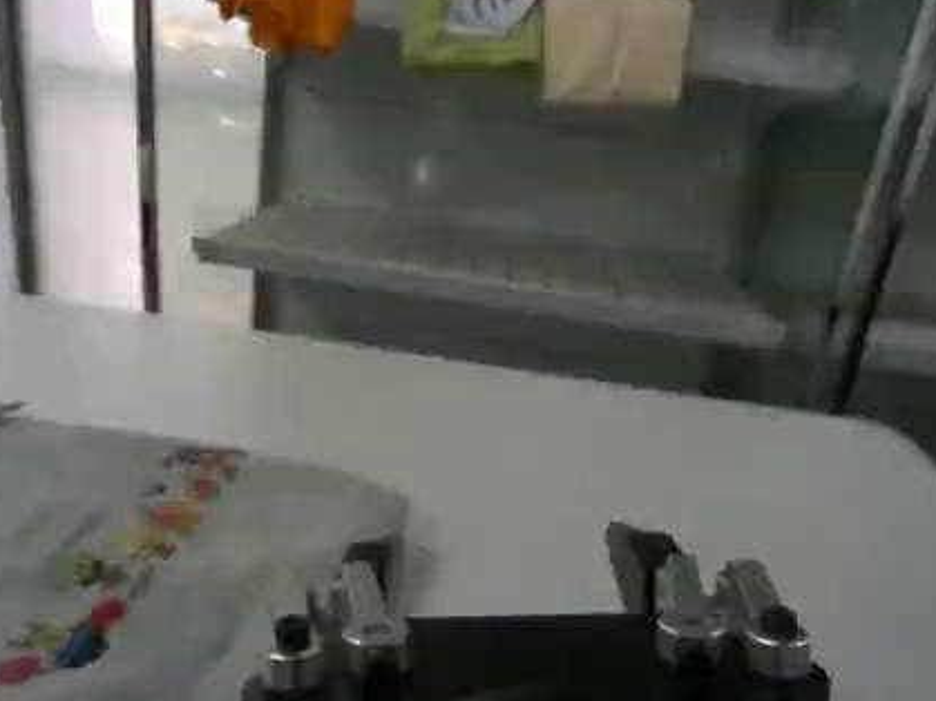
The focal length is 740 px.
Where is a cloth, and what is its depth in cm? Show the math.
Position in the image: (615, 21)
Endpoints: (545, 38), (687, 46)
Size in pixels = √((687 − 545)² + (46 − 38)²) = 142 px
True size ≈ 19.0 cm
Depth = focal length × true size ÷ size in pixels = 740 × 19.0 ÷ 142 = 99.0 cm
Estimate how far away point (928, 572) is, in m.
0.394
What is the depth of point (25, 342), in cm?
50.6
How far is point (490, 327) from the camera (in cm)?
148.5
